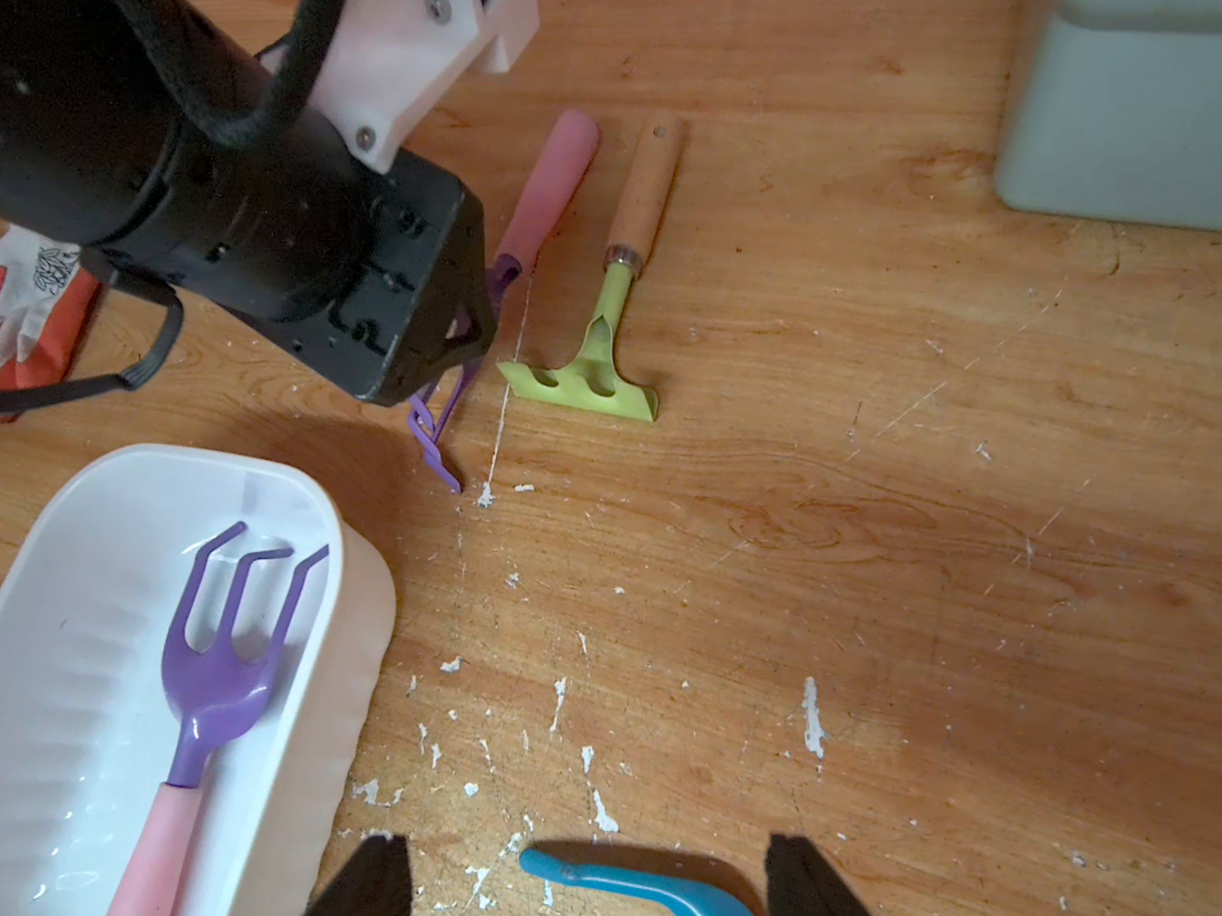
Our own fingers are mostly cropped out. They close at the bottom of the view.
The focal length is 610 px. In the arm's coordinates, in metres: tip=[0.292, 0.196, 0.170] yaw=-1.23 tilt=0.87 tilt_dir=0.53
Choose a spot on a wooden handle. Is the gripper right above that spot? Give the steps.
Wooden handle: at (662, 133)
Spot straight below the gripper: (689, 828)
Gap right in the image ≈ 0.004 m
Gap up in the image ≈ 0.322 m
Image right, in the arm's axes = (cos(yaw), sin(yaw)) = (cos(-1.23), sin(-1.23)) = (0.334, -0.942)
Image up, in the arm's axes = (-sin(yaw), cos(yaw)) = (0.942, 0.334)
Move = gap right * image right + gap up * image up = 0.004 * (0.334, -0.942) + 0.322 * (0.942, 0.334) = (0.305, 0.104) m
Target = tip + move = (0.292, 0.196) + (0.305, 0.104) = (0.597, 0.300) m
Distance to move = sqrt(0.305^2 + 0.104^2) = 0.322 m
Lined up (within 0.02 m)? 0.322 >= 0.02, so no
